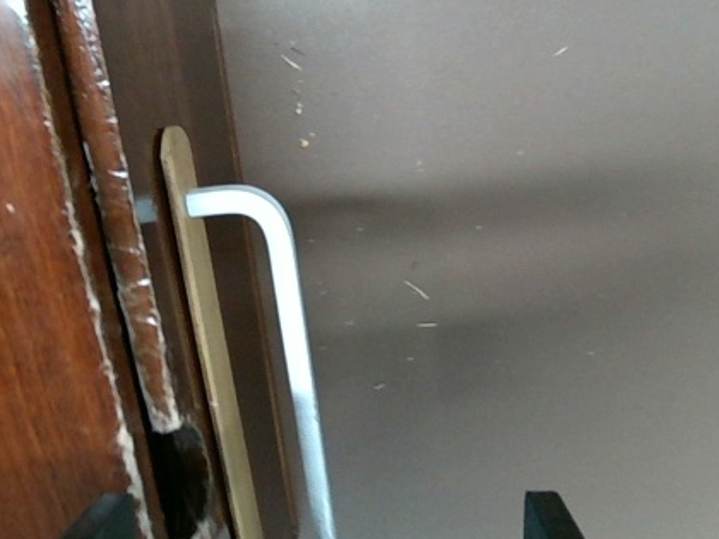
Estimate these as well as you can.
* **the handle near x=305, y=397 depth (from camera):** 232 mm.
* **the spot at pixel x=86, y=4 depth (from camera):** 155 mm.
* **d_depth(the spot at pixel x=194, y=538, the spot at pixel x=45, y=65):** 49 mm.
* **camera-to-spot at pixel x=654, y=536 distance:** 437 mm.
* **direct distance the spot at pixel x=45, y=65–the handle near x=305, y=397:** 133 mm.
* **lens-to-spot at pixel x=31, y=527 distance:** 182 mm.
